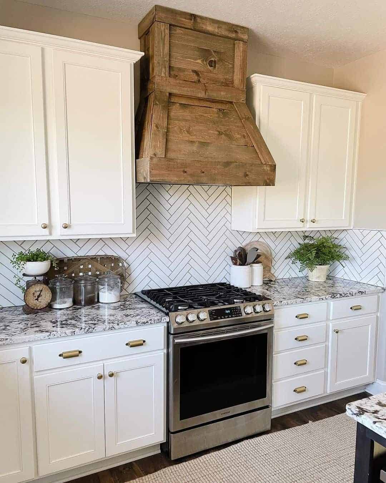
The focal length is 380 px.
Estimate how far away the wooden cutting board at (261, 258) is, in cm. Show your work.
Edge pixels: (251, 241), (274, 280)
True span ≈ 39.8 cm
Span in the image = √((274 - 251)² + (280 - 241)²) = 45 px
Depth = focal length · true span / span in the image = 380 · 39.8 / 45 = 336.1 cm
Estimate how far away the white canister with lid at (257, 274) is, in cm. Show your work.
Edge pixels: (256, 263), (257, 286)
True span ≈ 19.2 cm
Span in the image = √((257 - 256)² + (286 - 263)²) = 23 px
Depth = focal length · true span / span in the image = 380 · 19.2 / 23 = 317.2 cm
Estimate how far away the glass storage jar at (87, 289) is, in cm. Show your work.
Edge pixels: (85, 275), (85, 306)
True span ≈ 20.2 cm
Span in the image = 306 - 275 = 31 px
Depth = focal length · true span / span in the image = 380 · 20.2 / 31 = 247.6 cm
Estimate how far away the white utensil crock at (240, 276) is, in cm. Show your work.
Edge pixels: (240, 265), (240, 288)
True span ≈ 17.9 cm
Span in the image = 288 - 265 = 23 px
Depth = focal length · true span / span in the image = 380 · 17.9 / 23 = 295.7 cm
